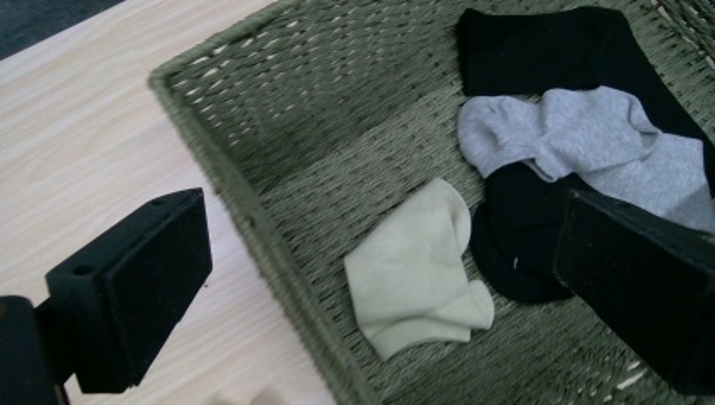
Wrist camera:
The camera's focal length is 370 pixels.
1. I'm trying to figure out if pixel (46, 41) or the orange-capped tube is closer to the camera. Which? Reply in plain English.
I can't see the orange-capped tube here.
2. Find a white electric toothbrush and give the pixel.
The camera can't see the white electric toothbrush from here.
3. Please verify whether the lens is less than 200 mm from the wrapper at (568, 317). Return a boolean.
I can't find the wrapper in this picture.
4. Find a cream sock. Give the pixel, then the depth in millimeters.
(417, 270), 249 mm
